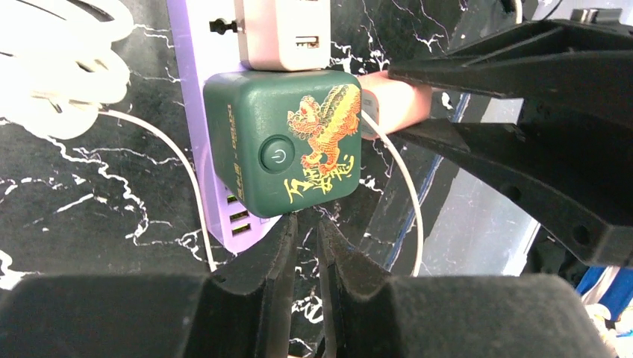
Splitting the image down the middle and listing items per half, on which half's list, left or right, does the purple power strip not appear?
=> right
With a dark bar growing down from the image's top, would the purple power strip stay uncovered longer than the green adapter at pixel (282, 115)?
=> no
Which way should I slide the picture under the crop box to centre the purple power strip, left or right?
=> right
